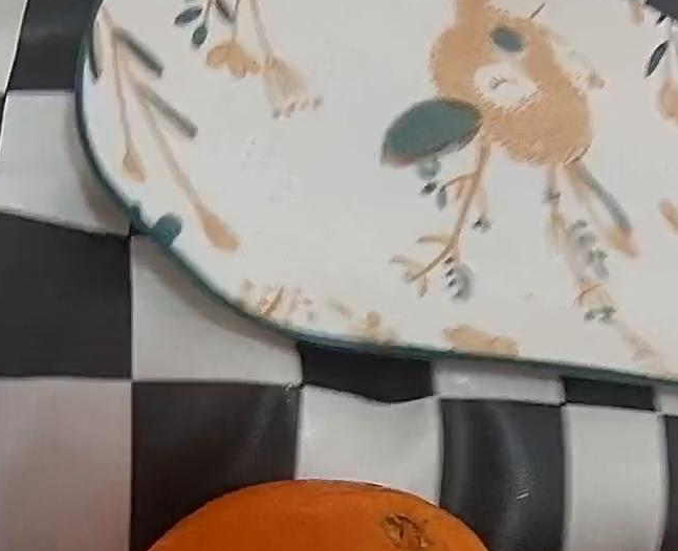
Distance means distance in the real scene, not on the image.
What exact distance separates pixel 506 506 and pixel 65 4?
0.651ft

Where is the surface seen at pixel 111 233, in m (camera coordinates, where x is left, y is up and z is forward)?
(0.059, 0.013, 0.163)

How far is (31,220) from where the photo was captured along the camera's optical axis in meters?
0.16

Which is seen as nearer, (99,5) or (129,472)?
(129,472)

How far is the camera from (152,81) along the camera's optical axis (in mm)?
182

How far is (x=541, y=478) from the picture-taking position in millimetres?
178

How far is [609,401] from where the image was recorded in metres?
0.20

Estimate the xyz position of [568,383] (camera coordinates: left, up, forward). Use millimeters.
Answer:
(-73, -31, 193)

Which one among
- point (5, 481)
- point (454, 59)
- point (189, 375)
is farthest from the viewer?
point (454, 59)

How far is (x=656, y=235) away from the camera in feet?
0.74

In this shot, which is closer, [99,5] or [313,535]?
[313,535]

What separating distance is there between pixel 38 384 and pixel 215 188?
0.07m

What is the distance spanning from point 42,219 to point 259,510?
0.11 meters

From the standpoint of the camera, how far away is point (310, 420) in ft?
0.51

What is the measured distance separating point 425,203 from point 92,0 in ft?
0.40

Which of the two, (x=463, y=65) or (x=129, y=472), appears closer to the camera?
(x=129, y=472)

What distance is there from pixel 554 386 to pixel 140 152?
0.14 m

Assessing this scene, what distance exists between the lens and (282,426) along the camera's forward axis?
15.3cm

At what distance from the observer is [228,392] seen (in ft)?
0.49

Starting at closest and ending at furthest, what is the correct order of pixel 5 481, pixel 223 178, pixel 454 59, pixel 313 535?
pixel 313 535, pixel 5 481, pixel 223 178, pixel 454 59

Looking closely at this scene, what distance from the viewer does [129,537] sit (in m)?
0.13

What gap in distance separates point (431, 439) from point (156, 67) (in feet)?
0.44

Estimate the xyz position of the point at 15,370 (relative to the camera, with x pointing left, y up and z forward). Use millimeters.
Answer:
(73, -18, 131)
